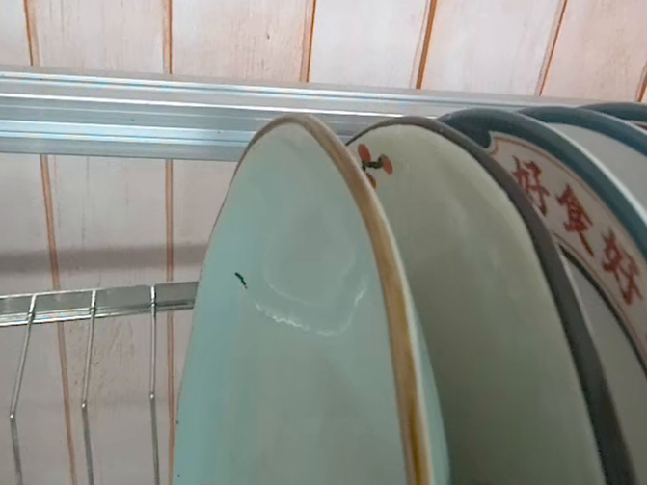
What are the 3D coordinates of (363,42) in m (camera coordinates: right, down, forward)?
(0.022, -0.105, 0.350)

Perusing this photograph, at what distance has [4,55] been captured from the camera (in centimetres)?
33.0

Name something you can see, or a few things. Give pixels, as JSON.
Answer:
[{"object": "pale green plate", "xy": [309, 388]}]

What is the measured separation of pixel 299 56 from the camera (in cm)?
34.9

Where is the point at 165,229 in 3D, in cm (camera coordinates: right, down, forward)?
(-9.7, -0.9, 40.0)

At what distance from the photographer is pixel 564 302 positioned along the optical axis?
10.6 centimetres

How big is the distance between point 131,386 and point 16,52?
0.23 metres

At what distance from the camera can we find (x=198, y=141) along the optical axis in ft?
1.08

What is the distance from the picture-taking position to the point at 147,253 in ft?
1.33

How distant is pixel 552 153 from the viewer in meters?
0.14

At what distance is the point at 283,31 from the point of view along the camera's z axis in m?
0.34

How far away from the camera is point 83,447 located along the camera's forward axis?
1.612ft
